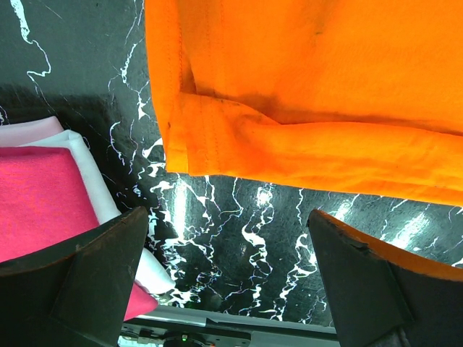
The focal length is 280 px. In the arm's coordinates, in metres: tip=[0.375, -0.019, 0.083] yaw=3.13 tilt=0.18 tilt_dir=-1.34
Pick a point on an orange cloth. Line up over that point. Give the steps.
Orange cloth: at (335, 95)
Going straight down, the gripper lands at: (231, 177)
Error right in the image ≈ 0.061 m
Error up in the image ≈ 0.041 m
Image right, in the arm's axes = (cos(yaw), sin(yaw)) = (cos(3.13), sin(3.13)) = (-1.000, 0.012)
Image up, in the arm's axes = (-sin(yaw), cos(yaw)) = (-0.012, -1.000)
Move = error right × image right + error up × image up = 0.061 × (-1.000, 0.012) + 0.041 × (-0.012, -1.000) = (-0.061, -0.040) m
New position = tip + move = (0.375, -0.019) + (-0.061, -0.040) = (0.314, -0.059) m
Distance to move = √((-0.061)² + (-0.040)²) = 0.073 m
Lined up before moving (within 0.02 m)? 0.073 ≥ 0.02, so no
